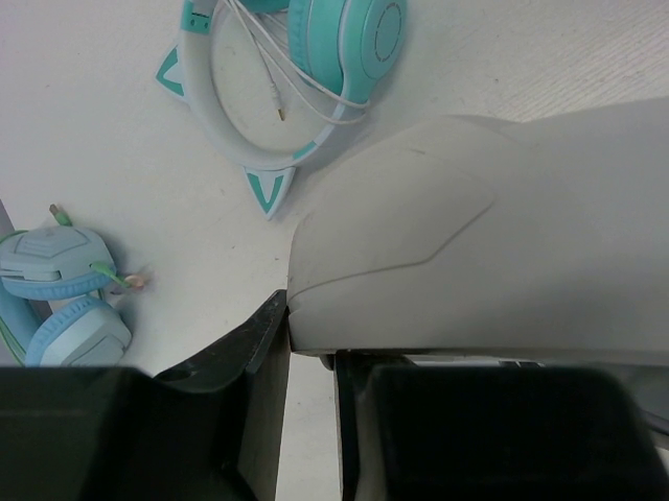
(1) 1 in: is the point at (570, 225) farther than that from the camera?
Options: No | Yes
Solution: Yes
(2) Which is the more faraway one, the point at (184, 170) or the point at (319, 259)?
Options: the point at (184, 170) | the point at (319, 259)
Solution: the point at (184, 170)
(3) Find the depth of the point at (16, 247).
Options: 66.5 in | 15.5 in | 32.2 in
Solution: 15.5 in
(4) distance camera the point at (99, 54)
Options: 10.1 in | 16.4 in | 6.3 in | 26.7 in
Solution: 16.4 in
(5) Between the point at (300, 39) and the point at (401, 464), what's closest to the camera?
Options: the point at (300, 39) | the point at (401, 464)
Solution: the point at (401, 464)
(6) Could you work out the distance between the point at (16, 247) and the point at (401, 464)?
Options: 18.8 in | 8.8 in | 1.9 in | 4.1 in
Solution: 18.8 in
